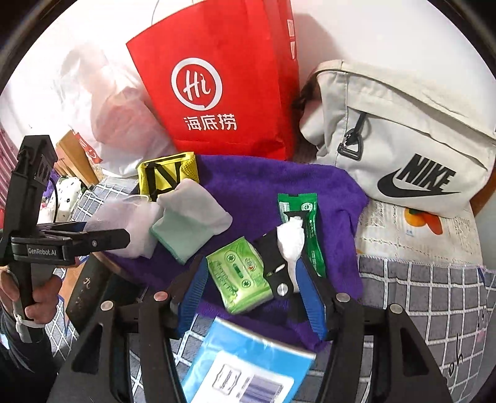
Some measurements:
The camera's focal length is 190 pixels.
If sunlight bounced off a mirror at the white gauze sock at (130, 226) and landed on the blue packet at (248, 366), which way in the frame would the reflected light travel, left or right?
Options: left | right
-> right
To keep a tool well away from the white gauze sock at (130, 226), on which side of the white tissue at (291, 239) should it wait, left or right in the image?
Options: right | left
-> right
Is pulling the green wet-wipe sachet at (314, 235) to the left in the photo a way to move it away from the yellow pouch at (169, 175)?
Options: no | yes
-> no
